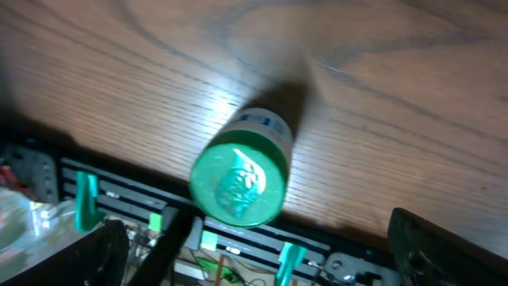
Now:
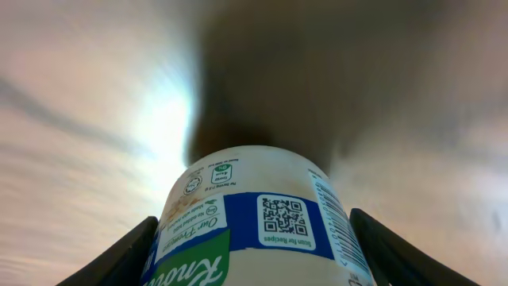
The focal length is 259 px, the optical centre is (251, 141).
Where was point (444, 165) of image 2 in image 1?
[336, 98]
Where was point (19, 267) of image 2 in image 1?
[113, 132]
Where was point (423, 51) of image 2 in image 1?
[319, 34]
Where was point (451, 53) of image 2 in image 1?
[332, 37]
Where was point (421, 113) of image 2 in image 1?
[321, 66]
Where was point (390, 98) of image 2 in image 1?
[306, 56]
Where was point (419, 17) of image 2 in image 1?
[316, 19]
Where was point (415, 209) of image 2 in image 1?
[324, 125]
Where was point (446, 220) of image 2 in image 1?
[342, 136]
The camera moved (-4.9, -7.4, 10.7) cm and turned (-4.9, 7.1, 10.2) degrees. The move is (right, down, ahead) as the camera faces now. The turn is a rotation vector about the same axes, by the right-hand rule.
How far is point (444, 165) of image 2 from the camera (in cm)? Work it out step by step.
In image 1: (336, 98)
Lens distortion: small
With the camera's turn undone = (336, 98) rotated by (4.9, -7.1, -10.2) degrees = (292, 65)
Shift in x = 292 - 444 = -152 px
Pixels from centre = 292 - 251 = 41 px
Depth = (focal length × move right - pixels from centre × move ahead) / shift = (259 × (-4.9) - 41 × 10.7) / (-152) = (-1269.1 - 438.7) / (-152) = -1707.8 / (-152) = 11.2 cm
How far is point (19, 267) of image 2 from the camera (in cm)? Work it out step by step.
In image 1: (113, 132)
Lens distortion: small
With the camera's turn undone = (113, 132) rotated by (4.9, -7.1, -10.2) degrees = (67, 138)
Shift in y = 138 - 267 = -129 px
Pixels from centre = 138 - 141 = -3 px
Depth = (focal length × move down - pixels from centre × move ahead) / shift = (259 × (-7.4) - (-3) × 10.7) / (-129) = (-1916.6 - (-32.1)) / (-129) = -1884.5 / (-129) = 14.6 cm
